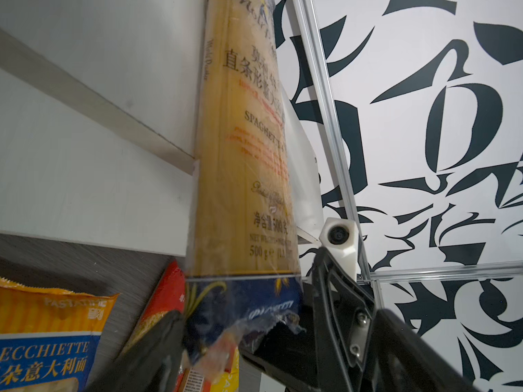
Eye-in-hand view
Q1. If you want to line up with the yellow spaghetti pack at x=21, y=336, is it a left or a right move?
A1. left

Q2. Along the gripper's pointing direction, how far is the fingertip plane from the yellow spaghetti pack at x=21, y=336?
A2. 99mm

